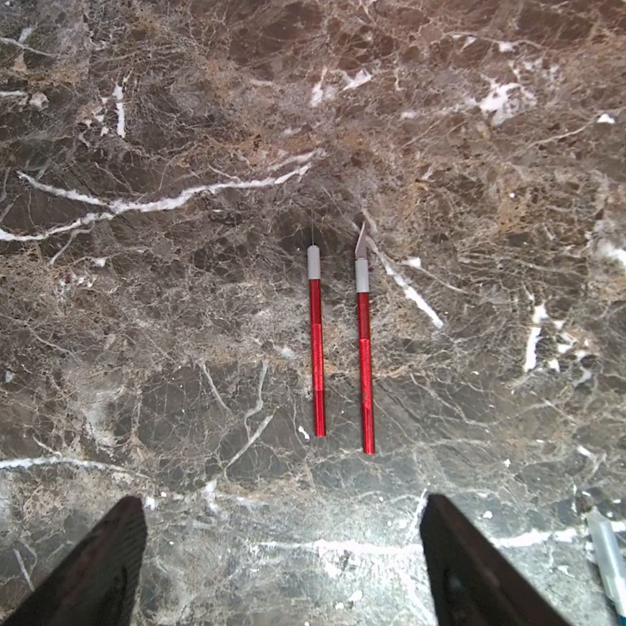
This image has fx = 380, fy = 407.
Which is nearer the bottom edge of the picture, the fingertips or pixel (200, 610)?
Pixel (200, 610).
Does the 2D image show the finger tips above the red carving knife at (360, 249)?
No.
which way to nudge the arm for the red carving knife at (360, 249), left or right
Right.
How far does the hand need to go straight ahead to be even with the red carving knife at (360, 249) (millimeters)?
174 mm.
